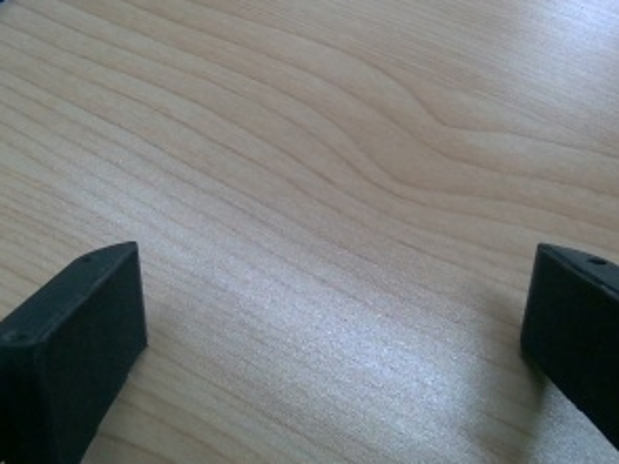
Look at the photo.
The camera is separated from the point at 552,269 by 8.3 centimetres.
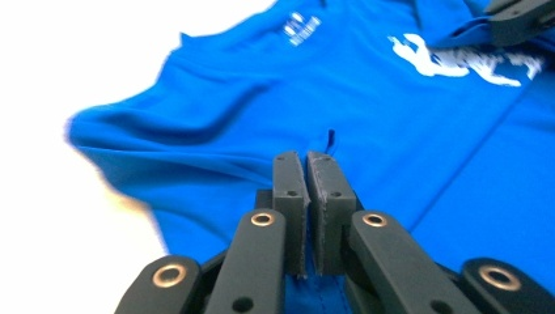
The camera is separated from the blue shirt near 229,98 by 15.5 centimetres.
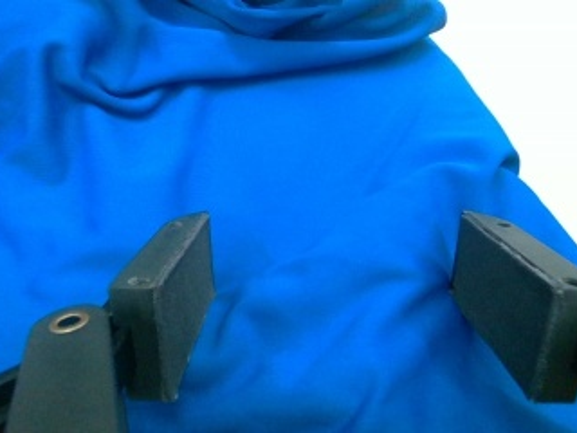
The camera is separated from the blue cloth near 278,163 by 12.9 centimetres.
